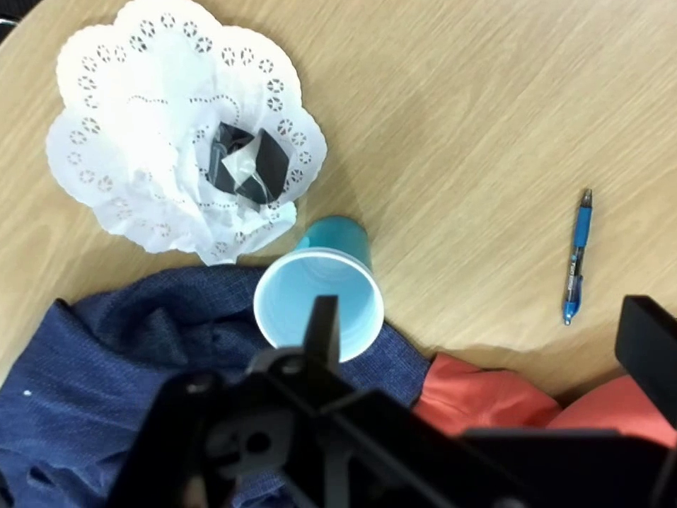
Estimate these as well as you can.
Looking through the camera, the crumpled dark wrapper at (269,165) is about 17 inches away.
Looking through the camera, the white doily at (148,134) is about 18 inches away.
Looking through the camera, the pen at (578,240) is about 18 inches away.
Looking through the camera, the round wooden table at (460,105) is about 17 inches away.
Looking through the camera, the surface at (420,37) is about 16 inches away.
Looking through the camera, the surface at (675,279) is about 19 inches away.
